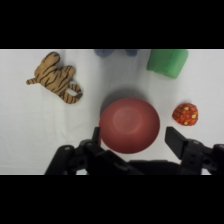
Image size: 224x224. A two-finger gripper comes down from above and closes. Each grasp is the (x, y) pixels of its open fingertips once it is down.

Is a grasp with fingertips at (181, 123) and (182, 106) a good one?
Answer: No

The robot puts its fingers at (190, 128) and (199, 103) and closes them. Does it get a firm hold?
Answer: No

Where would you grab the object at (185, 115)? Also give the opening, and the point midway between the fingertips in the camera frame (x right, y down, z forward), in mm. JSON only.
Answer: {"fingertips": [[178, 125], [193, 102]], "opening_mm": 82, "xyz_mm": [226, 3, 373]}

